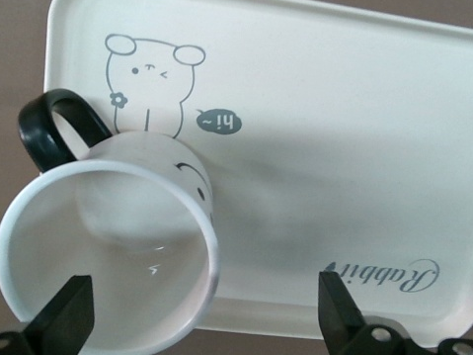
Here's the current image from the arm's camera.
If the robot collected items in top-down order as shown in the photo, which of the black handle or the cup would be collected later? The cup.
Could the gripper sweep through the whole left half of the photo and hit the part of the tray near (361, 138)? No.
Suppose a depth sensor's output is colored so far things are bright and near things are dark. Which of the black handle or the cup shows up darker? The black handle.
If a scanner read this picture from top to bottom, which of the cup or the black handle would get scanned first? The black handle.
